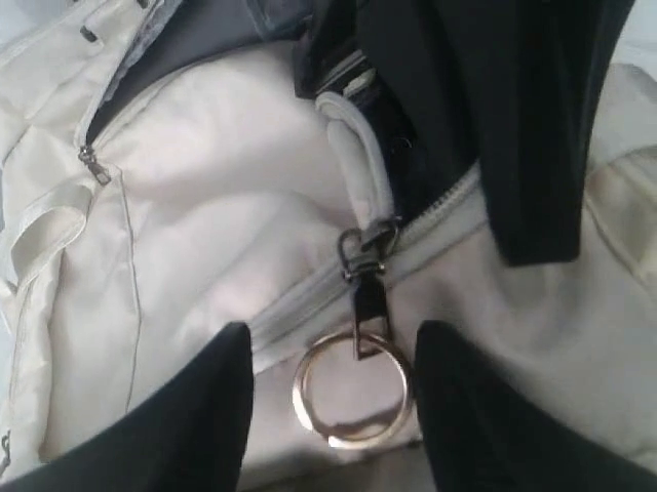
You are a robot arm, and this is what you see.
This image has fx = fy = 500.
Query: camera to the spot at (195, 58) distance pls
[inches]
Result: 14.2 in
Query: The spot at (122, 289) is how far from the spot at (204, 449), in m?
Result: 0.287 m
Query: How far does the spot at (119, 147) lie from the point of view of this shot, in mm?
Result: 378 mm
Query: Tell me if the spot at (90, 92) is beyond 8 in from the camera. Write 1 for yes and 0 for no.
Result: 1
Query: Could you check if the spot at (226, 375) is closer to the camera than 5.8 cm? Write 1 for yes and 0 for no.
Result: 0
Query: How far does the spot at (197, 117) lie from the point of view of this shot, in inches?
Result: 13.7 in
